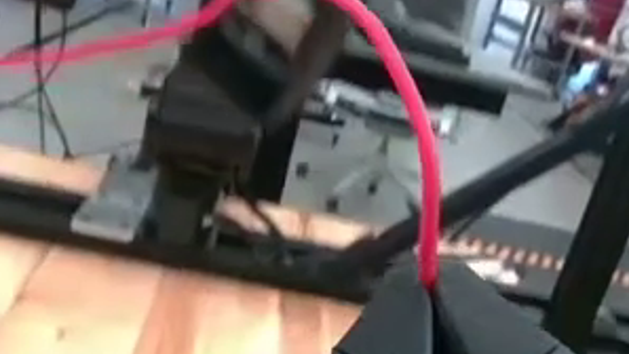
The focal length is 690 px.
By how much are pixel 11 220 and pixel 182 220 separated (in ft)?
0.446

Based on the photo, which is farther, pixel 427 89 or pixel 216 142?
pixel 427 89

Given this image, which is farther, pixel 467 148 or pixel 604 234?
pixel 467 148

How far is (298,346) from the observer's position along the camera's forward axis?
1.707 ft

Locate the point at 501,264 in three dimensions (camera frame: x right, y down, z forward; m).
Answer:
(0.211, 0.099, 0.761)

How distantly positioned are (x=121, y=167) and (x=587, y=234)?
0.439 metres

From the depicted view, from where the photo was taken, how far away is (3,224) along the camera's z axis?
1.867ft

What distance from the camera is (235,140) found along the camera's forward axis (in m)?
0.545

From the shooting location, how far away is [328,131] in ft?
11.886

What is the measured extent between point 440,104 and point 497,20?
168.26 inches

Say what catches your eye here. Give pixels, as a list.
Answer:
- thin red wire [345,3]

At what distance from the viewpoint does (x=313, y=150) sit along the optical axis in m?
3.350

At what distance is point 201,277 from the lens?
0.585m

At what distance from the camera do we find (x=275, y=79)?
0.165 meters

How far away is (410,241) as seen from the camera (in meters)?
0.586

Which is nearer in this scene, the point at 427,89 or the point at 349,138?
the point at 427,89

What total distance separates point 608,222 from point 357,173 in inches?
98.39

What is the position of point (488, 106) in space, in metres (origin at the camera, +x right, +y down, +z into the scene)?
(0.265, -0.107, 1.025)
